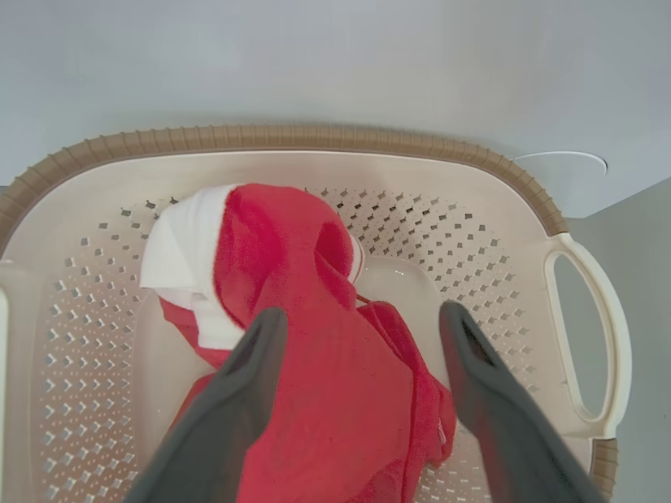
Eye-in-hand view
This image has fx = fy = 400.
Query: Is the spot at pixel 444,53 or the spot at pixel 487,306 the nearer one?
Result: the spot at pixel 444,53
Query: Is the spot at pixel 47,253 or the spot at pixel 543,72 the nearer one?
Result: the spot at pixel 543,72
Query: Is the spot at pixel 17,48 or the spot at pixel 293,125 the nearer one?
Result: the spot at pixel 17,48
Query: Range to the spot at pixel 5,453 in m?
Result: 0.175 metres
